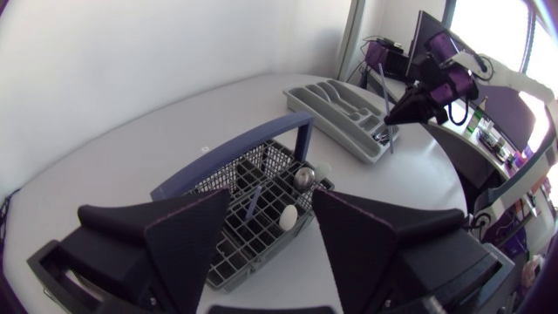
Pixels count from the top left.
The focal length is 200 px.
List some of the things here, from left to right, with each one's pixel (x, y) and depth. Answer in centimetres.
purple utensil handle: [183, 180]; 14.8 cm
gray dishwasher cutlery basket: [258, 172]; 28.4 cm
white spoon: [289, 216]; 20.9 cm
metal spoon: [303, 179]; 25.8 cm
gray cutlery tray: [353, 121]; 55.8 cm

